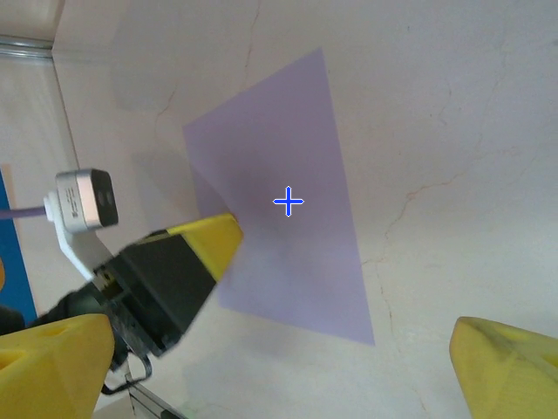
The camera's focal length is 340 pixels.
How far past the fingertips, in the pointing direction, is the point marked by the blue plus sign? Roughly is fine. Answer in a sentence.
For the fingertips to be even with the point marked by the blue plus sign, the arm must advance 7 inches.
